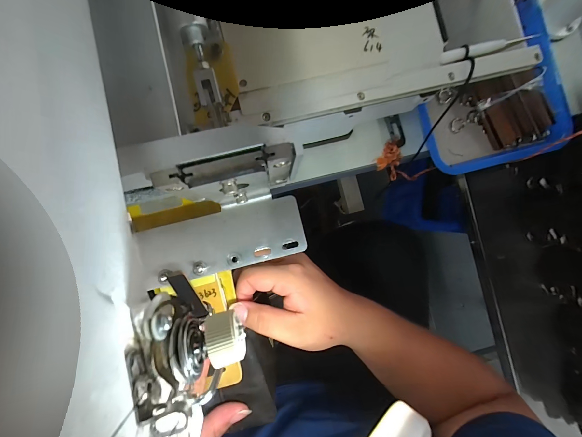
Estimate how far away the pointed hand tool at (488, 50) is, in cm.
27.9
